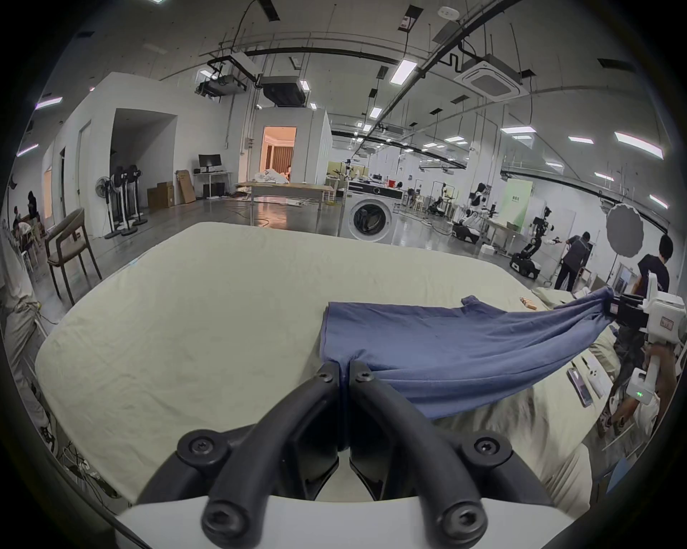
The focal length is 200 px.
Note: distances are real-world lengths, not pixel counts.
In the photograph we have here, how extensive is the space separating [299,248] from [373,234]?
1484 mm

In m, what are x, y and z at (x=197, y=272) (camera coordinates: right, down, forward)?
(-0.462, -0.009, 0.531)

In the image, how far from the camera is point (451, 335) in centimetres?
45.3

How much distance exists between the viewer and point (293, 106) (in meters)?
4.884

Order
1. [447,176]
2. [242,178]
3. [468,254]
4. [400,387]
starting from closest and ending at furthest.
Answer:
[400,387], [468,254], [242,178], [447,176]

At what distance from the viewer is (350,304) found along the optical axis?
50.7 centimetres

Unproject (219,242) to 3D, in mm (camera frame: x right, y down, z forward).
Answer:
(-531, -140, 752)

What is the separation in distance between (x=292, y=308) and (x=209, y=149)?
21.316 feet

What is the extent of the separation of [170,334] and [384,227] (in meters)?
2.081

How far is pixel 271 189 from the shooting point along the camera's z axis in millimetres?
1822

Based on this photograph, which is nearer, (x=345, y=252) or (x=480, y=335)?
(x=480, y=335)

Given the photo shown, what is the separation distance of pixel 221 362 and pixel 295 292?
11.00 inches

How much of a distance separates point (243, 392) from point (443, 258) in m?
1.072

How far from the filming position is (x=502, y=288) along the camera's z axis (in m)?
0.806

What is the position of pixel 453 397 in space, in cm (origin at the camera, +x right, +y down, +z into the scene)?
(14.5, 16.3, 21.2)

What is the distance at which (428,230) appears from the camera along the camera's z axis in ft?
15.971

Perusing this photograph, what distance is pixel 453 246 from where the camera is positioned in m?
3.788

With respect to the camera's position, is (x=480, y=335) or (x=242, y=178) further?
(x=242, y=178)

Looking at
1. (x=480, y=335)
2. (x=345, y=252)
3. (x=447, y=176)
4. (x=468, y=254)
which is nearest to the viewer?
(x=480, y=335)

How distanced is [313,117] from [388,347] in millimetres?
7069

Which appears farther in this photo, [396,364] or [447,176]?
[447,176]

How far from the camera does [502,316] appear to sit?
52.6 centimetres

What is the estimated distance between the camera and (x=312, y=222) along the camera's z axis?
3656 mm
